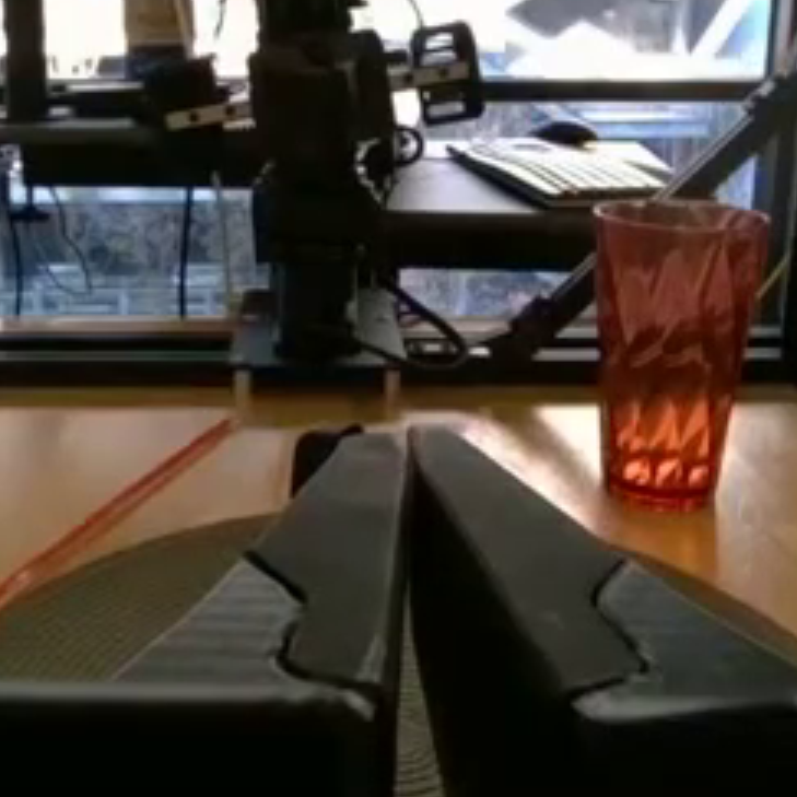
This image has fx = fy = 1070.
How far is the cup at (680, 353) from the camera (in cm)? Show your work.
True size ≈ 17.6 cm
Edges: (680, 201), (680, 510)
Size in the image = 510 − 201 = 309 px
Distance = focal length × true size / size in the image = 1070 × 17.6 / 309 = 60.9 cm
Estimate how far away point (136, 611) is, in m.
0.484
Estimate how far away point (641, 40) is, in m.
3.189
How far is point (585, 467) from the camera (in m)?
0.643
